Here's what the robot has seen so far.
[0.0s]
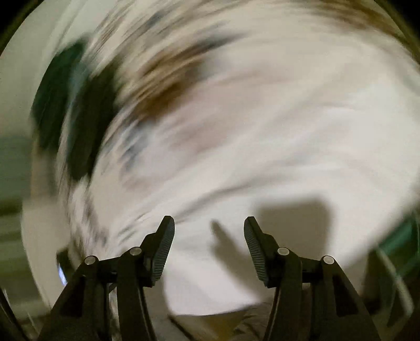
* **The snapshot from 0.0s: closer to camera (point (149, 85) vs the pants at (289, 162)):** The pants at (289, 162)
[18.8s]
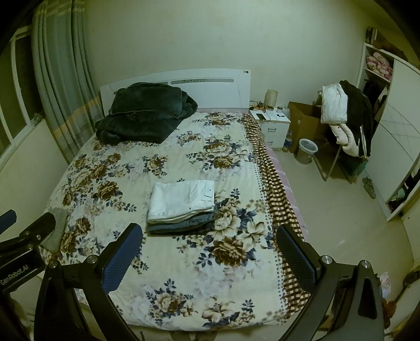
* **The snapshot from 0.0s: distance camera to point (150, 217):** 175 mm
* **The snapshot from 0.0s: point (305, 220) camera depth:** 105 mm
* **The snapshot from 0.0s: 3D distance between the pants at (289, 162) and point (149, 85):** 172 mm
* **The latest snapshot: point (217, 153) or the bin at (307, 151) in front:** Point (217, 153)
